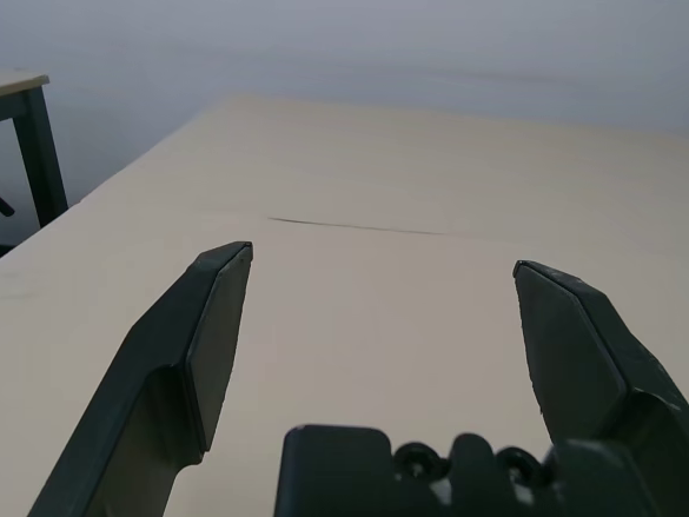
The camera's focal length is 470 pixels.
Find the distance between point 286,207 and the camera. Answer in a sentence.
Along the camera's viewing axis, point 286,207 is 455 mm out.
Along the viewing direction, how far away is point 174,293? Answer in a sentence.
The camera sees point 174,293 at a depth of 93 mm.
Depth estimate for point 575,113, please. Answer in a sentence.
Point 575,113 has a depth from the camera of 861 mm.
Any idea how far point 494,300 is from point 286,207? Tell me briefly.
Straight-line distance, point 494,300 to point 286,207: 223 mm.
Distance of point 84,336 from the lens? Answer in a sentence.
Point 84,336 appears at a camera distance of 278 mm.
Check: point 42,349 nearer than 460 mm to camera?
Yes.
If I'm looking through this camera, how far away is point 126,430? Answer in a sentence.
The depth of point 126,430 is 67 mm.
